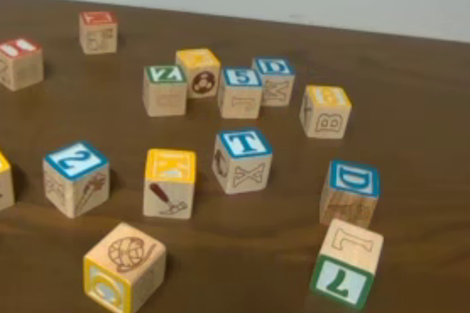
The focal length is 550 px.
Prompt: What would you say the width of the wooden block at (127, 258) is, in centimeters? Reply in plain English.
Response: For the wooden block at (127, 258), the width is 3.7 cm.

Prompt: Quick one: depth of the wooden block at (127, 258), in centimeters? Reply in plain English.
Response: From the viewpoint of this photo, the wooden block at (127, 258) is 27.2 cm away.

